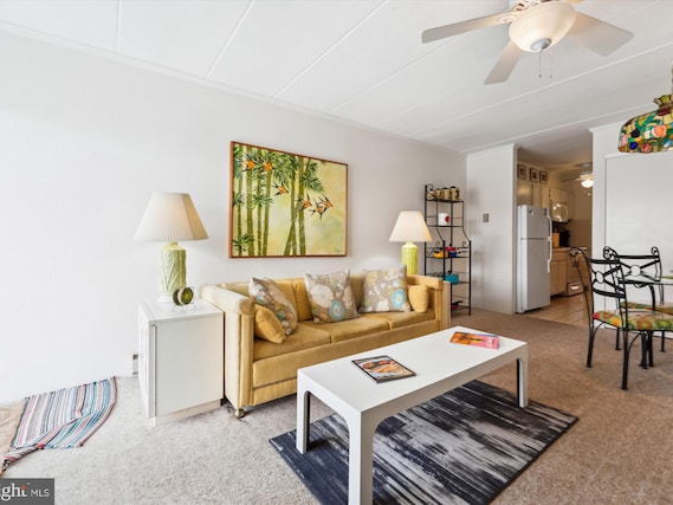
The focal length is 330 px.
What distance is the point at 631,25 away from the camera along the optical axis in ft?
6.56

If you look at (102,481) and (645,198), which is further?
(645,198)

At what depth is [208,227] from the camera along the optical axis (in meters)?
2.95

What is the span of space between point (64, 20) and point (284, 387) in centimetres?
269

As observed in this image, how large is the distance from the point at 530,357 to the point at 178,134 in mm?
3631

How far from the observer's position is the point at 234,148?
3035mm

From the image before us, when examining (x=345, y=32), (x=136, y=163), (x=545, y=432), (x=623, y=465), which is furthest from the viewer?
(x=136, y=163)

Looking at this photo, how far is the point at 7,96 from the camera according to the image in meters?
2.22

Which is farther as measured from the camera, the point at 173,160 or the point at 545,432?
the point at 173,160

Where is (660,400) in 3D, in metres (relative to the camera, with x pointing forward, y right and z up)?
(2.08, 2.14, -0.98)

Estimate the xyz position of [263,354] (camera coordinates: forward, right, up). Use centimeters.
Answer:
(207, -45, -63)

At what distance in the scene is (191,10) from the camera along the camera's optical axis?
199 cm

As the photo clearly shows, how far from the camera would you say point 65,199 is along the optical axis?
7.84 feet

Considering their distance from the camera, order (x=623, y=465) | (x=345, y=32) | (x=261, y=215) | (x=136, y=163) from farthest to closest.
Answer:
(x=261, y=215), (x=136, y=163), (x=345, y=32), (x=623, y=465)

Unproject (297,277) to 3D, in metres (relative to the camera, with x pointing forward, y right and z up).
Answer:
(3.23, -0.37, -0.24)

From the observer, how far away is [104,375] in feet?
8.38

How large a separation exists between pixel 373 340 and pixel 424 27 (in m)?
2.20

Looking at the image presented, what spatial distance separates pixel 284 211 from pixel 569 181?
6.62 m

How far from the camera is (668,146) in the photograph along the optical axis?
7.11 ft

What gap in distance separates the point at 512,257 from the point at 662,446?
10.9 feet

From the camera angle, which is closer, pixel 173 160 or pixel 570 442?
pixel 570 442

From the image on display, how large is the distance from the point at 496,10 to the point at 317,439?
8.74ft

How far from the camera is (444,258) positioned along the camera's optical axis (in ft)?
14.5
